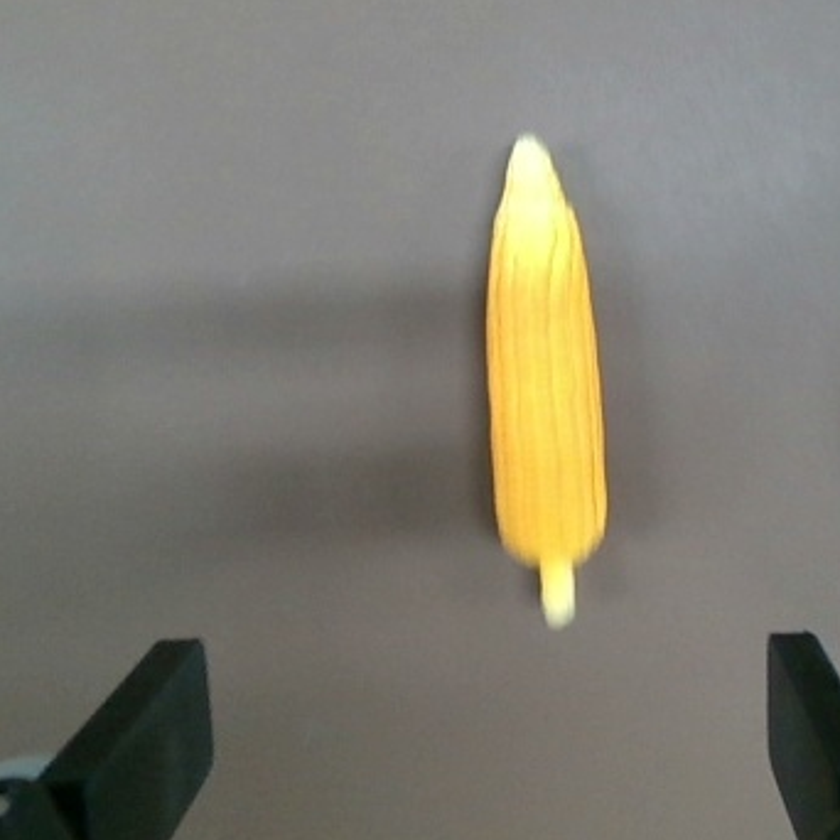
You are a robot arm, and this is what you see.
Q: How far laterally do the gripper fingers have to travel to be aligned with the corn at pixel (544, 384)? Answer in centimetres. Roughly is fine.
A: Maybe 1 cm to the right.
Q: What forward distance along the tool axis separates the fingertips from the corn at pixel (544, 384)? Answer in centimetres. Roughly is fine.
A: Close to 23 cm.
